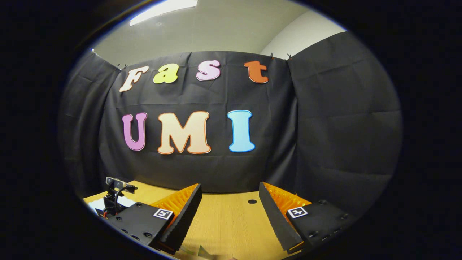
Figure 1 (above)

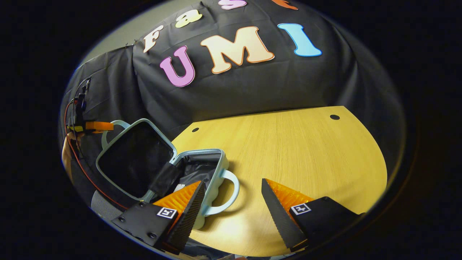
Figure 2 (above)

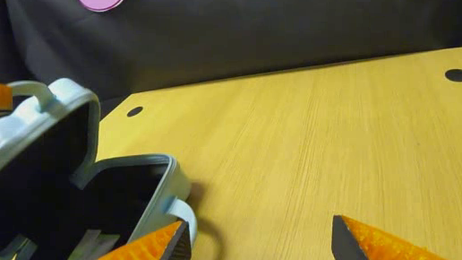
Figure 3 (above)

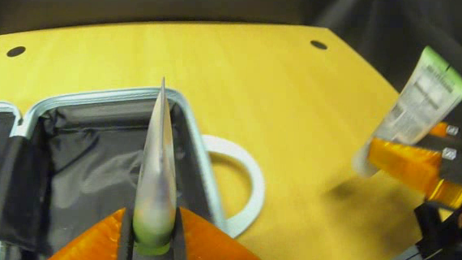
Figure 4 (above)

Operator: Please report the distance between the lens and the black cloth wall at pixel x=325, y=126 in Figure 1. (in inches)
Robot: about 24 inches
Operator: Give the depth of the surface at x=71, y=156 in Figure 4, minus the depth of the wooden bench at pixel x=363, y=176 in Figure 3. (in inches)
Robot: -4 inches
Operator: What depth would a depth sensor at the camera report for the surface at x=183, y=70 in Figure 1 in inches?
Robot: about 30 inches
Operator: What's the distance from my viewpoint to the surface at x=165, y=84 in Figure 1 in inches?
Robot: about 29 inches
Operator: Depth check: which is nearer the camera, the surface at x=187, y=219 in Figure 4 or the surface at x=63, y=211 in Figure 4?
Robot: the surface at x=187, y=219 in Figure 4
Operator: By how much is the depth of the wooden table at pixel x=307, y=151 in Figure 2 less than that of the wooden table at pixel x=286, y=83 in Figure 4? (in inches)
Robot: 7 inches
